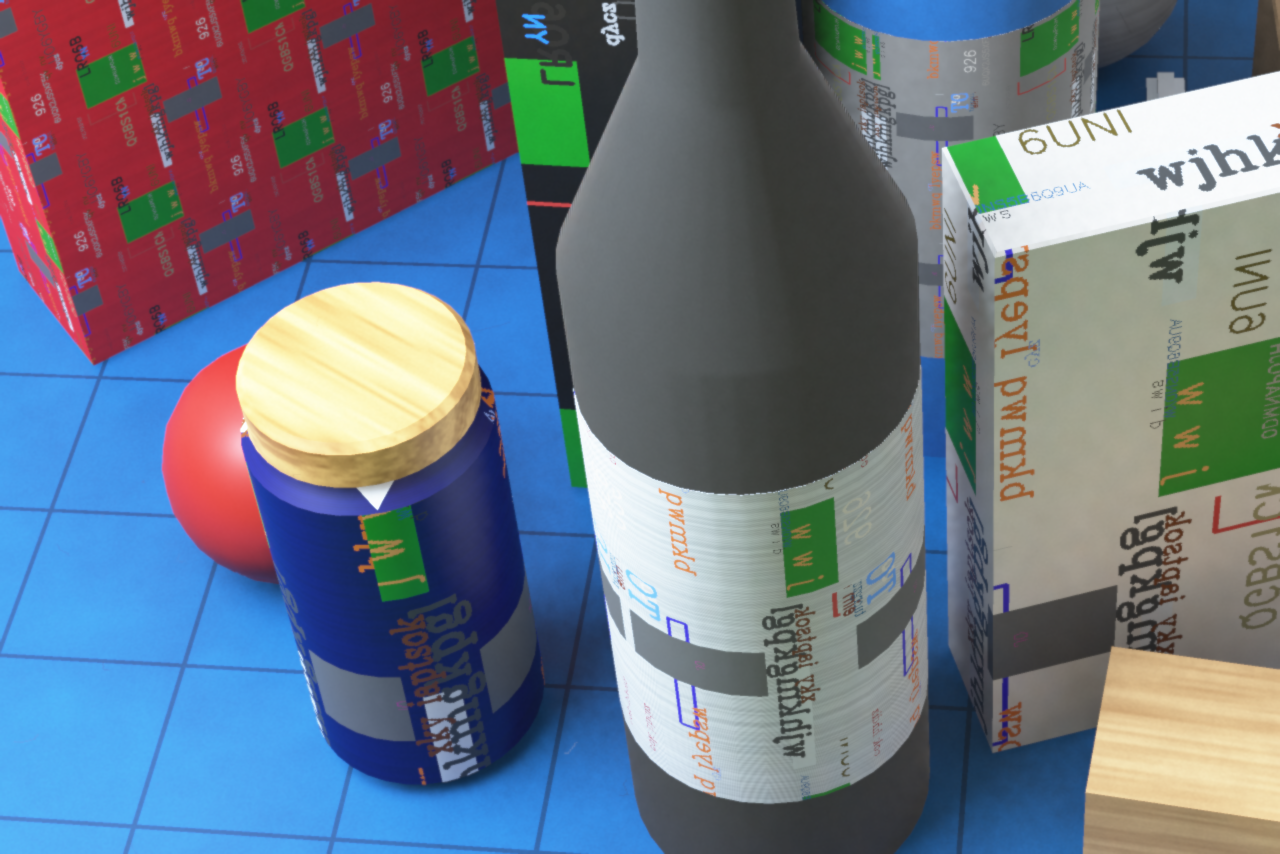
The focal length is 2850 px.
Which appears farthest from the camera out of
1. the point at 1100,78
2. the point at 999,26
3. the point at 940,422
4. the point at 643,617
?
the point at 1100,78

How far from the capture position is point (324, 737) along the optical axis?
744 mm

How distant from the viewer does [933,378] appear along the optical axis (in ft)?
2.556

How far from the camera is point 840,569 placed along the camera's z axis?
0.621 meters

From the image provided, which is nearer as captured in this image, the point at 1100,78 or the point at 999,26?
the point at 999,26

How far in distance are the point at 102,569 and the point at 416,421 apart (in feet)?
0.616

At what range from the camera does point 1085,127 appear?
62.7 centimetres

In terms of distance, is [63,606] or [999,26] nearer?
[999,26]

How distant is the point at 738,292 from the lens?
1.850ft

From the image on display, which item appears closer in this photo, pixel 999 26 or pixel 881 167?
pixel 881 167

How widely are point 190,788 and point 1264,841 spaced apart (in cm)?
27.6

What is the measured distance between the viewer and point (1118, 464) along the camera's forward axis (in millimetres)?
660

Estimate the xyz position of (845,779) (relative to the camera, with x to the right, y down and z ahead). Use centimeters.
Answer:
(4.9, 8.4, 67.6)

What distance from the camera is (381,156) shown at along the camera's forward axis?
0.873 m

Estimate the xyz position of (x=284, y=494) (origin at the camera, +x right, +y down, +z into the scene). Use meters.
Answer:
(-0.083, 0.016, 0.661)

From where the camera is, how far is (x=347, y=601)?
68.0cm

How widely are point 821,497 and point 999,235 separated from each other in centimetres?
6.8

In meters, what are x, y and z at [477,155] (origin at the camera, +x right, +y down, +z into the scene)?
(-0.051, -0.085, 0.896)

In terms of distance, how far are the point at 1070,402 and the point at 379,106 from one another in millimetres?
295

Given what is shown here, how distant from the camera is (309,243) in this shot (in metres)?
0.877

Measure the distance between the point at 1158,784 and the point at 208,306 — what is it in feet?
1.141

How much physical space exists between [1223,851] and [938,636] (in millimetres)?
118

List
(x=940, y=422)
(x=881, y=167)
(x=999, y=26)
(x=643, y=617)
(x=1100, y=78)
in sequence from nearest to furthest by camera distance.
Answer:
(x=881, y=167), (x=643, y=617), (x=999, y=26), (x=940, y=422), (x=1100, y=78)
